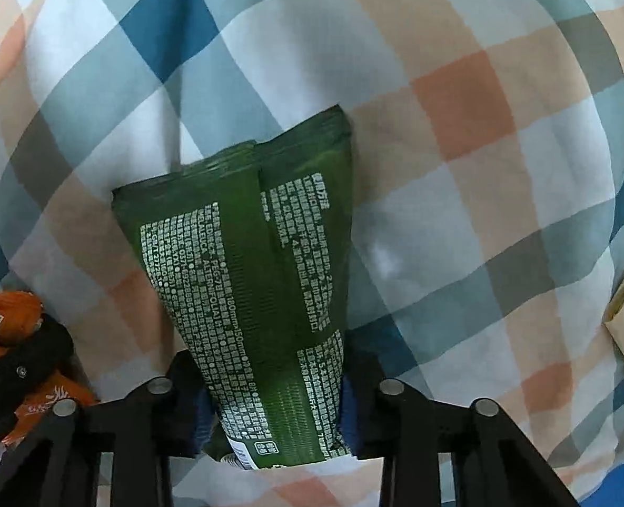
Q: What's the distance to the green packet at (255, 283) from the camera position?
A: 78 mm.
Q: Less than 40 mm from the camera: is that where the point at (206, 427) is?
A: No.
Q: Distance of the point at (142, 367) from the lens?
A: 103 mm.
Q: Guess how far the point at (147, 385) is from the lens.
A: 75 mm.
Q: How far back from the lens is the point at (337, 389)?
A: 88 mm.
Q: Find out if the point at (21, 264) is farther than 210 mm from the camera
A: No.
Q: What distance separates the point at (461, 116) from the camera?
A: 80 mm.
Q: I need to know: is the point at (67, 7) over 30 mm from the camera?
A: Yes.
